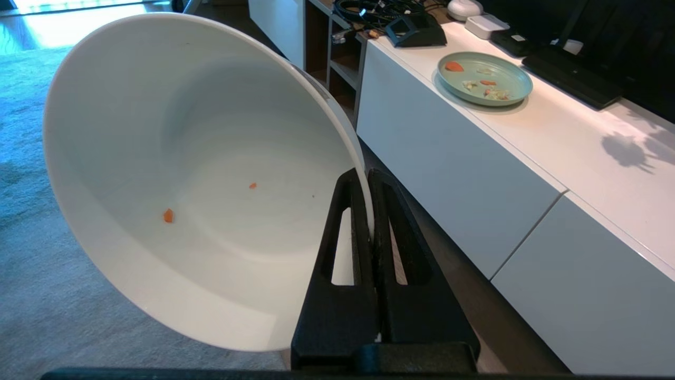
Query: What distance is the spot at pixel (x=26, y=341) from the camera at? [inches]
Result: 28 inches.
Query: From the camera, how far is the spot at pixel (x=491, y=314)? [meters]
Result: 0.83 meters.
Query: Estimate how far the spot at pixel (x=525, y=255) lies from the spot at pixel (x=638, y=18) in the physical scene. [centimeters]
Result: 55 centimeters.
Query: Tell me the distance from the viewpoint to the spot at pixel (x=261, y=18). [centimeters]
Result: 158 centimeters.
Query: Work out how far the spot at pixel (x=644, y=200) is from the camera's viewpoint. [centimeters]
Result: 54 centimeters.
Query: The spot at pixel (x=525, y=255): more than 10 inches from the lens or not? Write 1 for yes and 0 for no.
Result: 1
